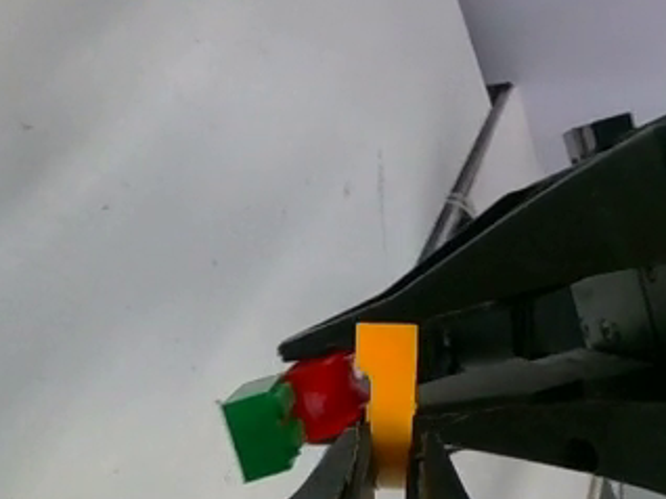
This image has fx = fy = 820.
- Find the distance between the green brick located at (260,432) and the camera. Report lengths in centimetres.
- ~15.5 cm
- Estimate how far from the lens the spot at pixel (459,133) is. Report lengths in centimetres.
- ~68.3 cm
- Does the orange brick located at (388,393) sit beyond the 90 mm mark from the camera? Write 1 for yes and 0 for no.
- 1
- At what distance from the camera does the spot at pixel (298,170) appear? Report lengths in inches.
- ~18.7 in
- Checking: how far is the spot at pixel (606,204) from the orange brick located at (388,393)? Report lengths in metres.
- ~0.048 m
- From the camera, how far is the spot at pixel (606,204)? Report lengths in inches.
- ~5.3 in
